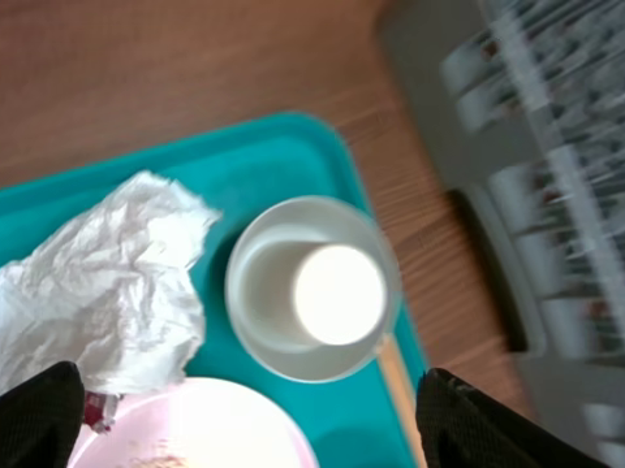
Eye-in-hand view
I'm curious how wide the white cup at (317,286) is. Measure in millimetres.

58 millimetres

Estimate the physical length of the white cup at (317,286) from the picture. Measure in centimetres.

8.7 centimetres

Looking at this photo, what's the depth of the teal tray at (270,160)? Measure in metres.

0.330 metres

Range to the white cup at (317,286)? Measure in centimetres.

23.3 centimetres

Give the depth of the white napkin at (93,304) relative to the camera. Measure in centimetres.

25.1 centimetres

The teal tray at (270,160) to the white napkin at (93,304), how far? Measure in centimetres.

16.7 centimetres

